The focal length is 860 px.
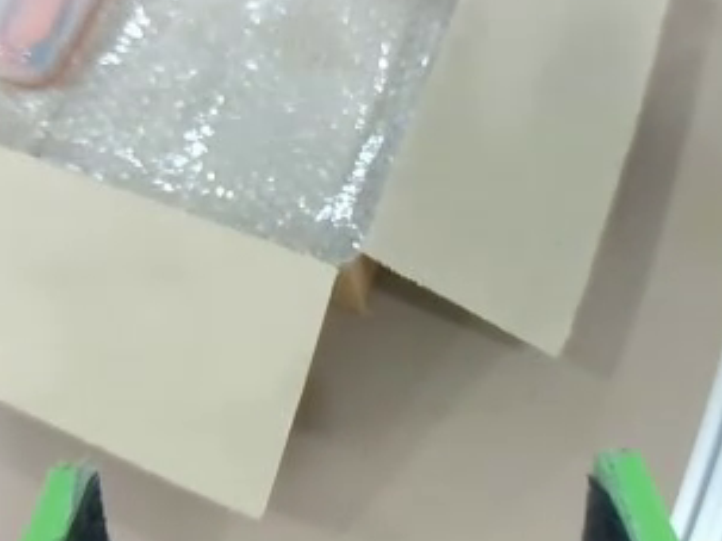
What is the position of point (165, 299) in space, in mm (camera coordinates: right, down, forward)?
(-89, 13, 387)

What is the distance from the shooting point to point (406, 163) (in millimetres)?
365

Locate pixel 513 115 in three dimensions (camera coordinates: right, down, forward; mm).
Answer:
(71, -71, 393)

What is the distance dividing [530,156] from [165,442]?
8.64 inches

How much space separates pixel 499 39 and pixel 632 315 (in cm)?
16.6

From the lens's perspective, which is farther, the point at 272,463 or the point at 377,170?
the point at 377,170

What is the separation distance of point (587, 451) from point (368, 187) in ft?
0.60

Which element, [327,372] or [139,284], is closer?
[139,284]

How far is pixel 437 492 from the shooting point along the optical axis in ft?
1.43

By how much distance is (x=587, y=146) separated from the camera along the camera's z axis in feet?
1.36

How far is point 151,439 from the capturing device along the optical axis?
403 mm

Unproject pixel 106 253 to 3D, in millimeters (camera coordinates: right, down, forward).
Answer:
(-118, -7, 390)

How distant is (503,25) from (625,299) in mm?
162

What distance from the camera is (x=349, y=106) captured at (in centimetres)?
47.7

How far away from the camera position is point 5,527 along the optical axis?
44.7 centimetres

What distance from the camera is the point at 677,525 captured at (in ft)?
1.82

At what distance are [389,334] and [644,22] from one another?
0.22 meters

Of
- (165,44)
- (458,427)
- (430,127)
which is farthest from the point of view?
(165,44)

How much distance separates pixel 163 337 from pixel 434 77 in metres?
0.17

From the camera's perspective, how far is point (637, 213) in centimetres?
46.2

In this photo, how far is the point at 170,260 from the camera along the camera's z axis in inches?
15.08

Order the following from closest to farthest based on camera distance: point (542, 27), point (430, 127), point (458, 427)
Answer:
point (430, 127) < point (542, 27) < point (458, 427)

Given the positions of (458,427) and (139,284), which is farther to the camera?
(458,427)
